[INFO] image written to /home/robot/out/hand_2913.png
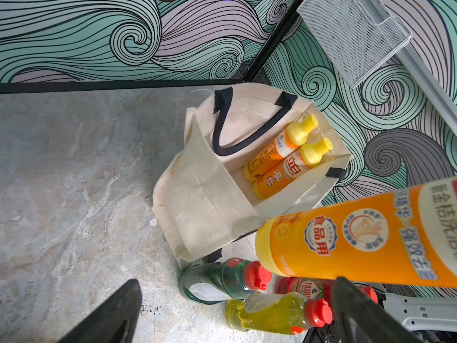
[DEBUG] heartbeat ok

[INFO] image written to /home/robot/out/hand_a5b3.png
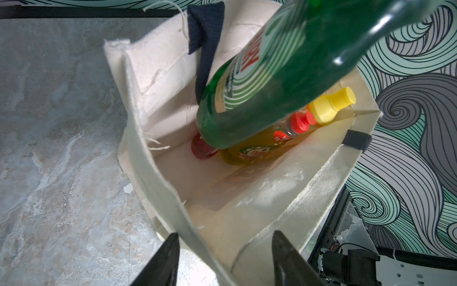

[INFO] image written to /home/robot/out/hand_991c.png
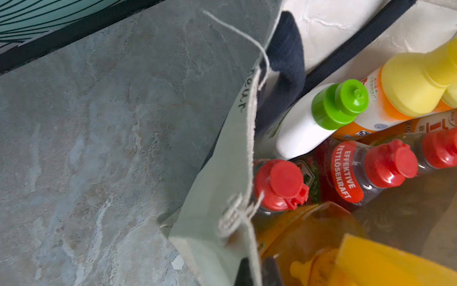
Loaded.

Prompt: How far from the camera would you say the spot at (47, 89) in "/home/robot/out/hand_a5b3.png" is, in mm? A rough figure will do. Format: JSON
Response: {"result_mm": 252}

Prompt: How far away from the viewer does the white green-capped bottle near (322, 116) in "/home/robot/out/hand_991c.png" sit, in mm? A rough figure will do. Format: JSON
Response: {"result_mm": 164}

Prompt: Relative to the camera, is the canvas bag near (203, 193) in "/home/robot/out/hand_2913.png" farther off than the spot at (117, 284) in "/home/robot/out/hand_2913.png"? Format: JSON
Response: {"result": false}

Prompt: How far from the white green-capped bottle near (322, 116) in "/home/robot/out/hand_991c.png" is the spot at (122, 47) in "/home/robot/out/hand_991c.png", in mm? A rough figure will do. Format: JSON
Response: {"result_mm": 315}

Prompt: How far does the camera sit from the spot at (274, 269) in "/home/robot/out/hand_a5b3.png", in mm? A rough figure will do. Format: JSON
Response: {"result_mm": 94}

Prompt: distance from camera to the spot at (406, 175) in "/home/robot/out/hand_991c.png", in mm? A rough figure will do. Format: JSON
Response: {"result_mm": 159}

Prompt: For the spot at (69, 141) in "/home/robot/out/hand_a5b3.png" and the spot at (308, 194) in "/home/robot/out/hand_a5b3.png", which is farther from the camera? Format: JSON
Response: {"result": "spot at (69, 141) in \"/home/robot/out/hand_a5b3.png\""}

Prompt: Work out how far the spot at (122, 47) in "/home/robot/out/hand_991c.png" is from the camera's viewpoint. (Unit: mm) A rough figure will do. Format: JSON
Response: {"result_mm": 355}

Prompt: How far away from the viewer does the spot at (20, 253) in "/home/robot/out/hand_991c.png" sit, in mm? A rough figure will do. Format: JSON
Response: {"result_mm": 281}

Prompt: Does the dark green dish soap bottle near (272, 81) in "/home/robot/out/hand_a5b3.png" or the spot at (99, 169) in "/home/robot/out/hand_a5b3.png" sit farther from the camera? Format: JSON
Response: {"result": "spot at (99, 169) in \"/home/robot/out/hand_a5b3.png\""}

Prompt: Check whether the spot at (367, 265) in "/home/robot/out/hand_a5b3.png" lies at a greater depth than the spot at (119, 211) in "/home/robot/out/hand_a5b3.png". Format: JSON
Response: {"result": true}

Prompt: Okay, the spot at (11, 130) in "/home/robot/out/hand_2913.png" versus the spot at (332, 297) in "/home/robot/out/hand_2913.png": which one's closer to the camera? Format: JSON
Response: {"result": "spot at (332, 297) in \"/home/robot/out/hand_2913.png\""}

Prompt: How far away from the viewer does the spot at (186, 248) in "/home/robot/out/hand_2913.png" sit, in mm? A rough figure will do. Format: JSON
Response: {"result_mm": 341}

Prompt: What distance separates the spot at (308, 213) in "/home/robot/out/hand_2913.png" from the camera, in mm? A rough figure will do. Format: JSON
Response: {"result_mm": 148}

